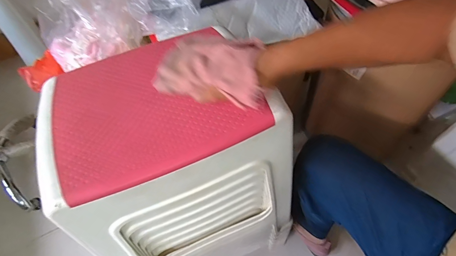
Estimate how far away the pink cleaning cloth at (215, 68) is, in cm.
37.4
